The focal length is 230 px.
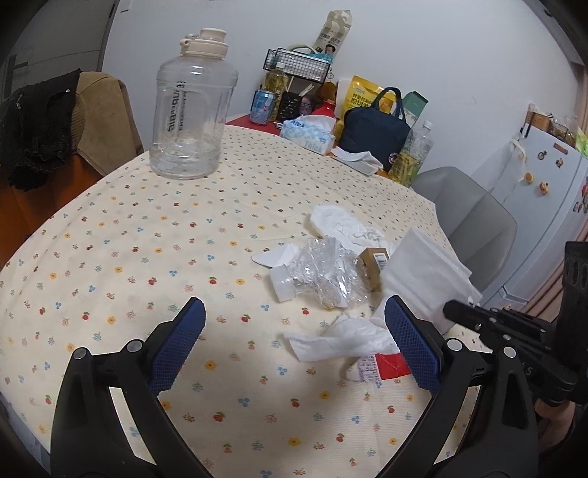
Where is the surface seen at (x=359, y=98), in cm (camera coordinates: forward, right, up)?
(72.4, 25.1, 52.2)

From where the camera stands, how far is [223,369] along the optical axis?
13.7 cm

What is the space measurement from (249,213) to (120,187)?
0.631 ft

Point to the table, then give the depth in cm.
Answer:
[110,257], 16.5 cm

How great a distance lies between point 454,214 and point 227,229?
0.78 metres

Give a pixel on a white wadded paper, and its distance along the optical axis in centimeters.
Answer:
(342, 224), 30.7 centimeters

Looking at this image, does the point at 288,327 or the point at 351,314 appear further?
the point at 351,314

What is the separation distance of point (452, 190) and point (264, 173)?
700mm

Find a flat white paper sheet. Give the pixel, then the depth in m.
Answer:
(426, 276), 0.179 m

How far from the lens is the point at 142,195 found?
0.25 m

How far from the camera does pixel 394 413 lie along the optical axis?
0.449ft

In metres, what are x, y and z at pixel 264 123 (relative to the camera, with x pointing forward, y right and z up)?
(0.666, -0.094, 0.363)

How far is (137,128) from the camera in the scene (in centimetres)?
99.9

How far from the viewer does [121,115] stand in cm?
33.8

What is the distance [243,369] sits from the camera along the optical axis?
14.2 cm

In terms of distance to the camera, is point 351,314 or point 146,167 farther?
point 146,167

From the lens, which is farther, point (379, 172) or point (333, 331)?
point (379, 172)

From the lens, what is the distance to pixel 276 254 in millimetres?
241

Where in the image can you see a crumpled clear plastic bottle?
(323, 276)

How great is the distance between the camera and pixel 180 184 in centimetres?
29.1

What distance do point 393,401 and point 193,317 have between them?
18.1 centimetres

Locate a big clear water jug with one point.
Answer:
(189,107)

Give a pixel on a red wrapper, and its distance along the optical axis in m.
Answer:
(386, 368), 0.174 m
